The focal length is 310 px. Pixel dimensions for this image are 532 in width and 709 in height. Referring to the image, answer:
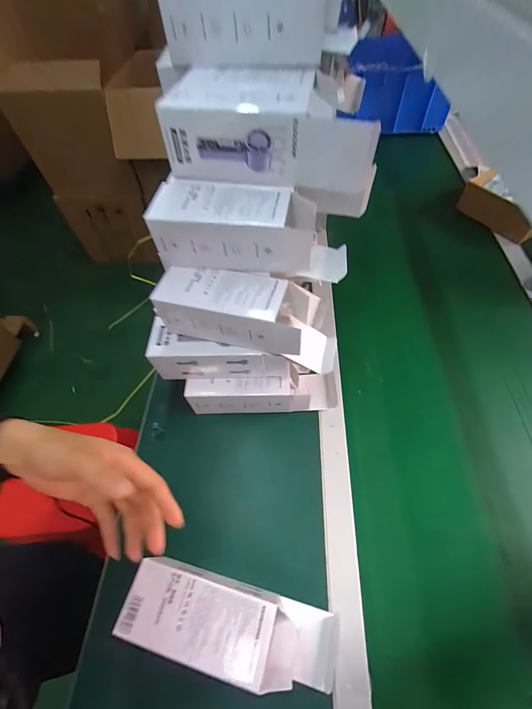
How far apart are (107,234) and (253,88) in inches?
58.85

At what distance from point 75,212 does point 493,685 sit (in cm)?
204.6

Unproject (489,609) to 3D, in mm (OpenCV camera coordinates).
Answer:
(318, 363, 419)

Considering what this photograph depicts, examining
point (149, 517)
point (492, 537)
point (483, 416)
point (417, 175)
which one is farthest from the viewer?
point (417, 175)

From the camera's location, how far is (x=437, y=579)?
1.531 ft

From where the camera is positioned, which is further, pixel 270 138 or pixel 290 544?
pixel 290 544

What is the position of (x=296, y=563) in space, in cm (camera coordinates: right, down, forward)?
(5.4, 37.1, 53.0)

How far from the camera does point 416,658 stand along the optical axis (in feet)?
1.35

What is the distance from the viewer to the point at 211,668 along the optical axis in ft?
0.98

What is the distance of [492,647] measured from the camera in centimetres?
39.2

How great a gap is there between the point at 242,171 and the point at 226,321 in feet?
0.59

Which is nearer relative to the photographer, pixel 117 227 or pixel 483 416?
pixel 483 416

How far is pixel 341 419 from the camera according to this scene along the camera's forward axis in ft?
1.63

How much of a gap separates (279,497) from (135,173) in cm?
150.5

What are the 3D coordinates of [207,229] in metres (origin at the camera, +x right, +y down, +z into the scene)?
(-0.066, -0.139, 0.347)

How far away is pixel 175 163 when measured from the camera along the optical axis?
374 mm

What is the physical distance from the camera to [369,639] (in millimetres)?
446

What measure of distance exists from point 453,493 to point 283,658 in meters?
0.37

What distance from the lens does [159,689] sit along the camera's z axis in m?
0.42

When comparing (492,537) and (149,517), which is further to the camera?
(492,537)

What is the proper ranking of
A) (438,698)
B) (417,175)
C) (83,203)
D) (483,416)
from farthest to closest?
(83,203), (417,175), (483,416), (438,698)

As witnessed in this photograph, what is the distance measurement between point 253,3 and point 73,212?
1.55 meters

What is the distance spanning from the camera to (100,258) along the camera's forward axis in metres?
1.76
